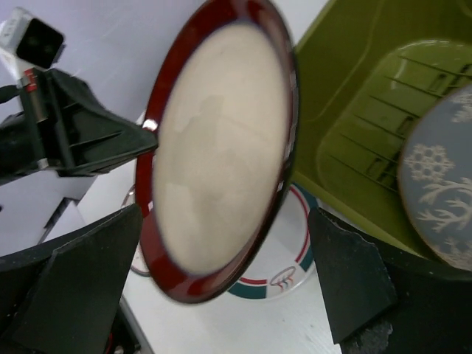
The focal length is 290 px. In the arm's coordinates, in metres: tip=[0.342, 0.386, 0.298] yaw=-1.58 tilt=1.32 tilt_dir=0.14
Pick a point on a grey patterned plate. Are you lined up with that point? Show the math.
Grey patterned plate: pixel (443, 184)
Where the gripper would land if it went straight down: (233, 217)
Error right in the image ≈ 0.124 m
Error up in the image ≈ 0.065 m
Image right, in the arm's axes = (cos(yaw), sin(yaw)) = (cos(-1.58), sin(-1.58)) = (-0.009, -1.000)
Image up, in the arm's axes = (-sin(yaw), cos(yaw)) = (1.000, -0.009)
Move = error right × image right + error up × image up = 0.124 × (-0.009, -1.000) + 0.065 × (1.000, -0.009) = (0.064, -0.125) m
Goal = tip + move = (0.342, 0.386) + (0.064, -0.125) = (0.406, 0.261) m
Length of the move = √(0.064² + (-0.125)²) = 0.140 m
Lined up (within 0.02 m)? 0.140 ≥ 0.02, so no
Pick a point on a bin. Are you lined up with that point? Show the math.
Bin: pixel (354, 88)
Where the gripper would land if it went straight down: (233, 217)
Error right in the image ≈ 0.060 m
Error up in the image ≈ 0.219 m
Image right, in the arm's axes = (cos(yaw), sin(yaw)) = (cos(-1.58), sin(-1.58)) = (-0.009, -1.000)
Image up, in the arm's axes = (-sin(yaw), cos(yaw)) = (1.000, -0.009)
Move = error right × image right + error up × image up = 0.060 × (-0.009, -1.000) + 0.219 × (1.000, -0.009) = (0.218, -0.062) m
Goal = tip + move = (0.342, 0.386) + (0.218, -0.062) = (0.560, 0.324) m
Length of the move = √(0.218² + (-0.062)²) = 0.227 m
Lined up (within 0.02 m)? 0.227 ≥ 0.02, so no
